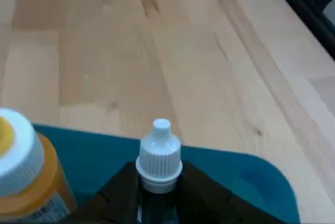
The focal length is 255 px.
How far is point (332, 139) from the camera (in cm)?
21.3
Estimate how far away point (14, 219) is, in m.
0.085
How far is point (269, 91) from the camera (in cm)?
23.7
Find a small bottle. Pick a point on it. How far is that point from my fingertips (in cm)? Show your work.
Where the fingertips would meet: at (158, 174), depth: about 11.0 cm
Small bottle: at (160, 156), depth: about 8.3 cm
Ahead = object depth - fingertip depth = 8.3 - 11.0 = -2.7 cm
Right of the fingertips: about -0.2 cm
Down from the fingertips: about -1.1 cm
Straight-line distance = sqrt(ahead^2 + right^2 + down^2) = sqrt((-2.7)^2 + (-0.2)^2 + (-1.1)^2) = 2.9 cm
